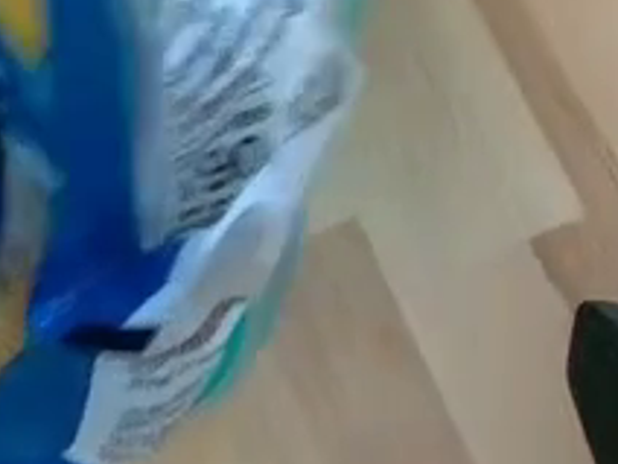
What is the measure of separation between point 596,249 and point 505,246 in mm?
18

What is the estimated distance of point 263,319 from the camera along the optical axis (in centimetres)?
21.0

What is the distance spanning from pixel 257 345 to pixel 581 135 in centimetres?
8.2

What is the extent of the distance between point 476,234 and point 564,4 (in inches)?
2.15

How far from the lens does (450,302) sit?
0.672 ft

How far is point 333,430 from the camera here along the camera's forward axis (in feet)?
0.67

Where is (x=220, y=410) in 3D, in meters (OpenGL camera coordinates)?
(-0.020, -0.039, -0.207)

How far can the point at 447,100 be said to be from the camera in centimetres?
21.2

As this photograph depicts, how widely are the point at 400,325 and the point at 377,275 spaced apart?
12mm

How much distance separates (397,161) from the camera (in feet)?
0.69

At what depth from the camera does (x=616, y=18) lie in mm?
211

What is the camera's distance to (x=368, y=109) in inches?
8.43

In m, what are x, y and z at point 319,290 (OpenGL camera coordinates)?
(0.002, -0.013, -0.209)

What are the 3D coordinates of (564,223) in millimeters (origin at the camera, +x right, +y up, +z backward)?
(52, 2, -205)

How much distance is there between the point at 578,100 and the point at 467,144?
2.5 centimetres

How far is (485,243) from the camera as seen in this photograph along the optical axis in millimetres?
206

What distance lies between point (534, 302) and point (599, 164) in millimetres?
32

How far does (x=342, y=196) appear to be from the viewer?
21.1 centimetres
